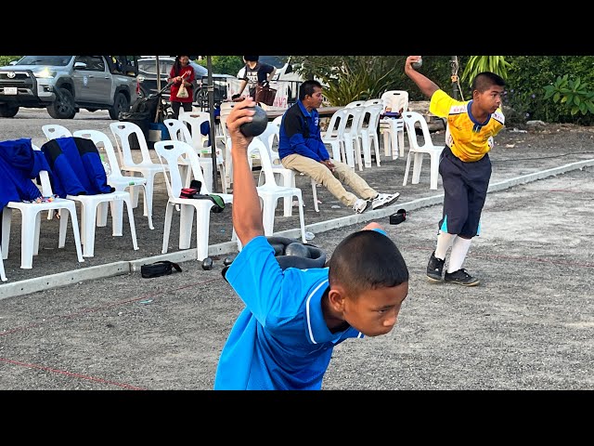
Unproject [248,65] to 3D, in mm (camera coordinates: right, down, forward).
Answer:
(-756, -2442, 15094)

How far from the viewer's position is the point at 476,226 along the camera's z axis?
7.92 metres

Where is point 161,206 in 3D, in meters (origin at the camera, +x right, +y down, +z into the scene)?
(-1.64, -0.20, 11.81)

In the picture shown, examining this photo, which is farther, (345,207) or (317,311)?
(345,207)

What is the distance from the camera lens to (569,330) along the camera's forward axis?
656cm

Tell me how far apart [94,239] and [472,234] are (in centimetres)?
352

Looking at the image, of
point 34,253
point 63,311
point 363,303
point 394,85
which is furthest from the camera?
point 394,85

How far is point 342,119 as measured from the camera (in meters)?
15.1

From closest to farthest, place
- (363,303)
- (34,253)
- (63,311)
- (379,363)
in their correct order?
1. (363,303)
2. (379,363)
3. (63,311)
4. (34,253)

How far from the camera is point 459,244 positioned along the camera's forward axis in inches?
313

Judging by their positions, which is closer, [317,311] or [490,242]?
[317,311]

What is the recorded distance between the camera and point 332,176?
11.2m

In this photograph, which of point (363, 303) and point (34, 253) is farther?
point (34, 253)

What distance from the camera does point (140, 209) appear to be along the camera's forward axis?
1163 cm

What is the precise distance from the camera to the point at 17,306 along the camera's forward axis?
7.21 meters

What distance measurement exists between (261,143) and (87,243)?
230cm

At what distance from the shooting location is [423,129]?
46.7ft

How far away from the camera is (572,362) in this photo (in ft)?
19.1

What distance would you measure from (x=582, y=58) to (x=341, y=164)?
1139 cm

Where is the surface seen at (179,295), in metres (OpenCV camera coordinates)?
(-0.91, 0.56, 7.54)

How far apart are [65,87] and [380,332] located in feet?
73.9

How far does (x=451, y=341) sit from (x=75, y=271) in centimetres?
331

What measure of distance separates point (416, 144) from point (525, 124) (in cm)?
827
